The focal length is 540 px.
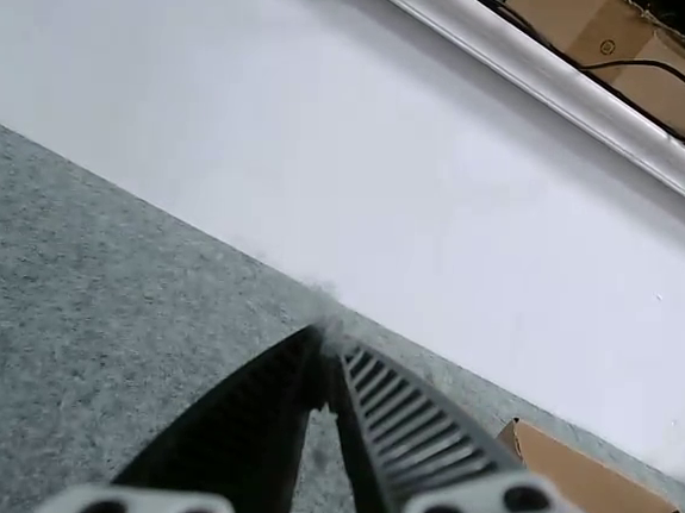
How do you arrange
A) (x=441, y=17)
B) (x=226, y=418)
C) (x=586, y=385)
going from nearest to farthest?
(x=226, y=418) → (x=441, y=17) → (x=586, y=385)

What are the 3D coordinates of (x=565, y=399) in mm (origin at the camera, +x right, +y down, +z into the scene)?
(224, 144, 536)

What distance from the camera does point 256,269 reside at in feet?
1.539

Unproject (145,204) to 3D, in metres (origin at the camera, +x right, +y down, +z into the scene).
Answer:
(-0.167, -0.044, 0.462)

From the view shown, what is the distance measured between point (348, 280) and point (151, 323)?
0.193m

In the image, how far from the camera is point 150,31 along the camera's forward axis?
0.408 m

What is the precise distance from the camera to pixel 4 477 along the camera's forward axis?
224 millimetres

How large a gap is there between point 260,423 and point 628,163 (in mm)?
433

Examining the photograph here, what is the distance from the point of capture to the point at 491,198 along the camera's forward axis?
45.3 centimetres

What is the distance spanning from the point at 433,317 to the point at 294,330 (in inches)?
5.76

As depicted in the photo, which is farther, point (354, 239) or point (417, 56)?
point (354, 239)

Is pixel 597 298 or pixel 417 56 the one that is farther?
pixel 597 298

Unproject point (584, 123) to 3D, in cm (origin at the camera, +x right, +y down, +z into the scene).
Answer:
(18.2, -10.0, 40.1)

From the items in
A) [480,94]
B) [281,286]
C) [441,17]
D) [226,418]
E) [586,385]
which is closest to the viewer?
[226,418]

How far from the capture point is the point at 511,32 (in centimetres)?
37.3

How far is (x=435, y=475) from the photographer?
0.264 ft

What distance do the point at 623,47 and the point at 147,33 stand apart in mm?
352

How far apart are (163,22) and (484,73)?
244mm

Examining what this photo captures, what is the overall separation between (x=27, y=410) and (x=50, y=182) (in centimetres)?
21.9

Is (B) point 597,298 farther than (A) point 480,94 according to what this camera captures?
Yes

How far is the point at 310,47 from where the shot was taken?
407mm

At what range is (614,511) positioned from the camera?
1.325 ft

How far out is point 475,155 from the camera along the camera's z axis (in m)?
0.438
